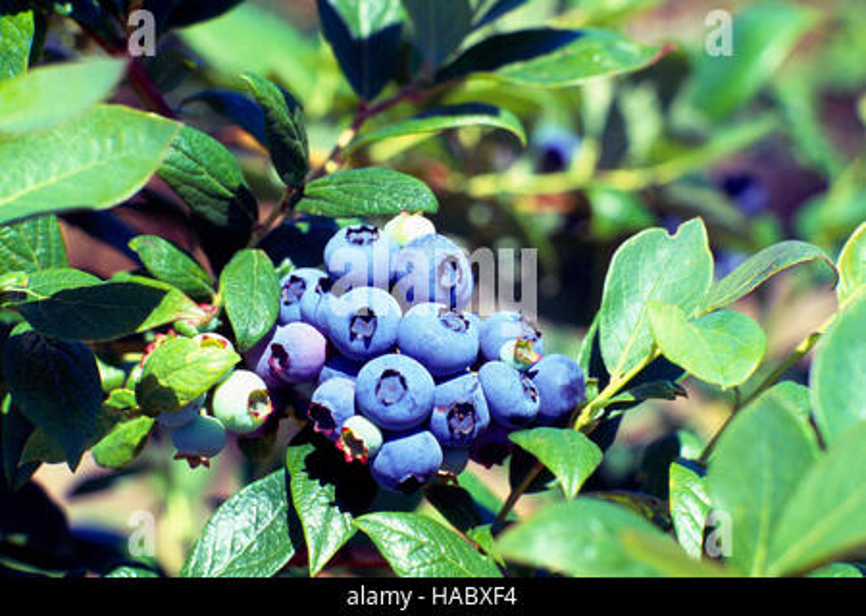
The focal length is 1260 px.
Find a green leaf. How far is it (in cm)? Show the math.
Position in the image: (551, 56)
Opposite edges: (437, 74), (657, 52)
Apparent size = sqrt((657 - 437)^2 + (74 - 52)^2) = 221 px
True size: about 5.1 cm
Depth = focal length * true size / apparent size = 1260 * 5.1 / 221 = 29.1 cm
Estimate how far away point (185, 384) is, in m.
0.225
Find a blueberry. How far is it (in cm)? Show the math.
Position in the image: (289, 355)
Opposite edges: (247, 364), (326, 343)
Apparent size = sqrt((326 - 247)^2 + (364 - 343)^2) = 82 px
True size: about 1.5 cm
Depth = focal length * true size / apparent size = 1260 * 1.5 / 82 = 23.0 cm
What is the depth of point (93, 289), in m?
0.226
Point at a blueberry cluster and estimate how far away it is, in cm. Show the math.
Position in the image: (410, 357)
Opposite edges: (283, 291), (557, 422)
Apparent size = sqrt((557 - 283)^2 + (422 - 291)^2) = 304 px
True size: about 5.7 cm
Depth = focal length * true size / apparent size = 1260 * 5.7 / 304 = 23.6 cm
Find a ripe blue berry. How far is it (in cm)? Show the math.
Position in the image: (439, 339)
Opposite edges: (401, 322), (476, 357)
Apparent size = sqrt((476 - 401)^2 + (357 - 322)^2) = 83 px
True size: about 1.5 cm
Depth = focal length * true size / apparent size = 1260 * 1.5 / 83 = 22.8 cm
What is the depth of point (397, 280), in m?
0.244
